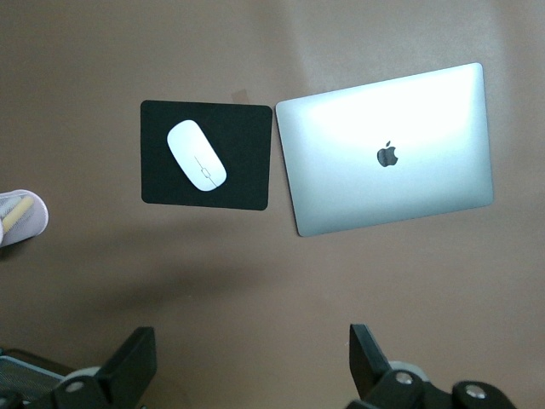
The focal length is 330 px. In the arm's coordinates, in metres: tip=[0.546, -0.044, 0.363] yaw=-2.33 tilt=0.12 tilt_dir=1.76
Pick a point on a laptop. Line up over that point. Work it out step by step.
Laptop: at (390, 151)
Where the gripper would land: (284, 204)
Gap right in the picture ≈ 0.161 m
Gap up in the picture ≈ 0.080 m
Picture right, in the arm's axes = (cos(yaw), sin(yaw)) = (cos(-2.33), sin(-2.33)) = (-0.688, -0.725)
Picture up, in the arm's axes = (-sin(yaw), cos(yaw)) = (0.725, -0.688)
Move = gap right * picture right + gap up * picture up = 0.161 * (-0.688, -0.725) + 0.080 * (0.725, -0.688) = (-0.053, -0.172) m
Goal = tip + move = (0.546, -0.044) + (-0.053, -0.172) = (0.493, -0.216) m
Distance to move = sqrt((-0.053)^2 + (-0.172)^2) = 0.180 m
Lined up before moving (within 0.02 m)? 0.180 >= 0.02, so no
